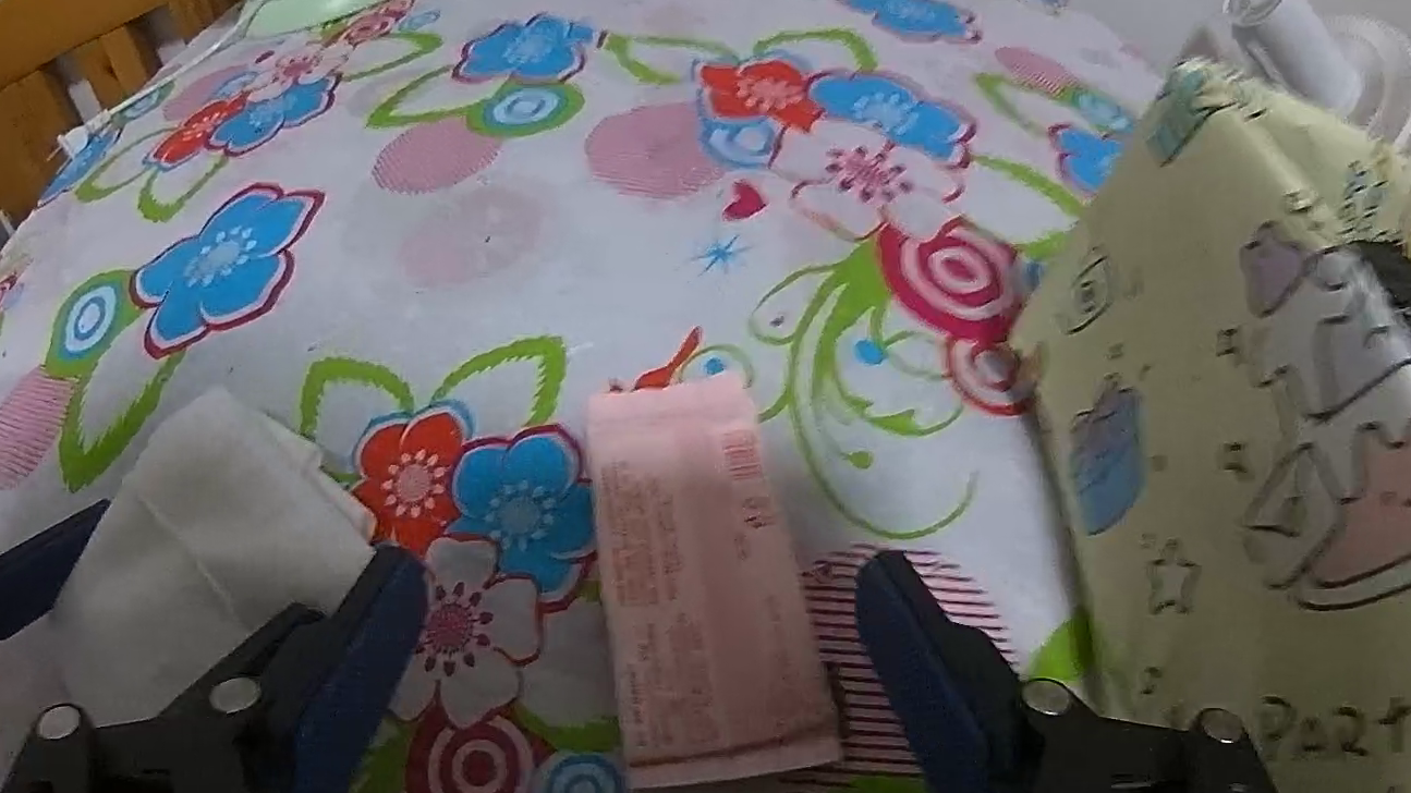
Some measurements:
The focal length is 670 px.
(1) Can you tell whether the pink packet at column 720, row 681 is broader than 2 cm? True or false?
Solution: true
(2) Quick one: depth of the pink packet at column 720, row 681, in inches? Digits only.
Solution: 4.5
